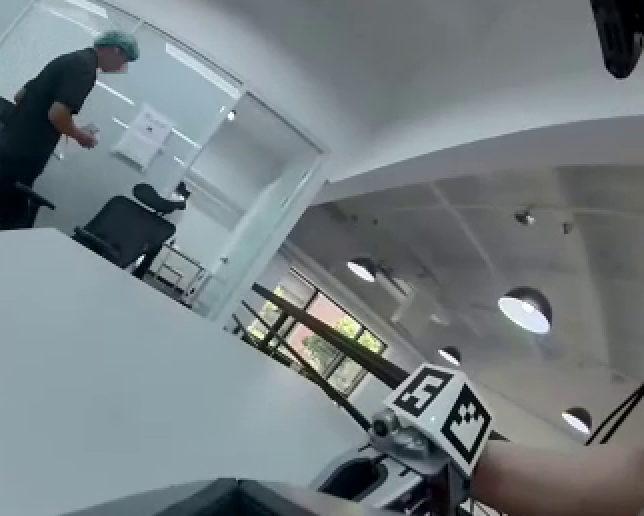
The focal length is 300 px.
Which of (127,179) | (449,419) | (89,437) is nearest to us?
(89,437)

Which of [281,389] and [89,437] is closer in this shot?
[89,437]

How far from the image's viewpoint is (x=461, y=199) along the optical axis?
3949mm

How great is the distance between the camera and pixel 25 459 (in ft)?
0.331

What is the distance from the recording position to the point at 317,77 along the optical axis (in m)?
2.947

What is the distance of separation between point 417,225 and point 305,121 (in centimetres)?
277.9

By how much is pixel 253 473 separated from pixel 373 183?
246.4 cm

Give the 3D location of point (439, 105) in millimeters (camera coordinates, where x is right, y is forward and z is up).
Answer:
(925, 2384, 1188)

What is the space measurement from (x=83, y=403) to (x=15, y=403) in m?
0.068

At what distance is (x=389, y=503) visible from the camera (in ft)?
0.638

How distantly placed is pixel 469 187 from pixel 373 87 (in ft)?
5.097

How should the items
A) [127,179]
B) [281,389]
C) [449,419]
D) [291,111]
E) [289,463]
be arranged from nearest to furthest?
[449,419] < [289,463] < [281,389] < [127,179] < [291,111]

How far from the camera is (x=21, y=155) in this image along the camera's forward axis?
113.1 cm

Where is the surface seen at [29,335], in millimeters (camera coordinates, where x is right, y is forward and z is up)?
(-300, 213, -64)

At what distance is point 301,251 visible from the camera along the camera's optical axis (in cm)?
605.0

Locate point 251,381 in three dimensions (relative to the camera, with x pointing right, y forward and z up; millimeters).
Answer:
(-149, 616, -269)

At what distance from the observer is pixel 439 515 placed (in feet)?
0.683

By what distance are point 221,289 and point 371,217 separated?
366.5cm

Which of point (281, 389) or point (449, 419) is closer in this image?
point (449, 419)

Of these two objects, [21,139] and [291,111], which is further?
[291,111]

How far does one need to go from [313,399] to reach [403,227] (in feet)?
15.872

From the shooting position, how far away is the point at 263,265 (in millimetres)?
2745

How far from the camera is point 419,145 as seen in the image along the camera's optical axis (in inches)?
82.47
